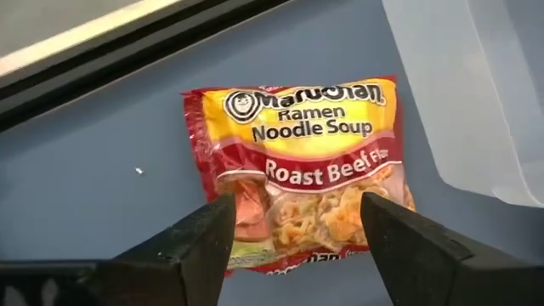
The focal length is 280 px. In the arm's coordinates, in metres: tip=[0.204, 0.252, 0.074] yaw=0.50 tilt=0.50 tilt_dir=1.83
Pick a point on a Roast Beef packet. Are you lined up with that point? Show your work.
Roast Beef packet: pixel (297, 171)
Going straight down, the gripper lands at: (286, 201)
Offset right in the image ≈ 0.006 m
Offset up in the image ≈ 0.016 m
Image right, in the arm's axes = (cos(yaw), sin(yaw)) = (cos(0.50), sin(0.50)) = (0.878, 0.479)
Image up, in the arm's axes = (-sin(yaw), cos(yaw)) = (-0.479, 0.878)
Move = offset right × image right + offset up × image up = 0.006 × (0.878, 0.479) + 0.016 × (-0.479, 0.878) = (-0.002, 0.017) m
Target = tip + move = (0.204, 0.252) + (-0.002, 0.017) = (0.202, 0.269) m
Length of the move = √((-0.002)² + 0.017²) = 0.017 m
Lined up (within 0.02 m)? 0.017 < 0.02, so yes
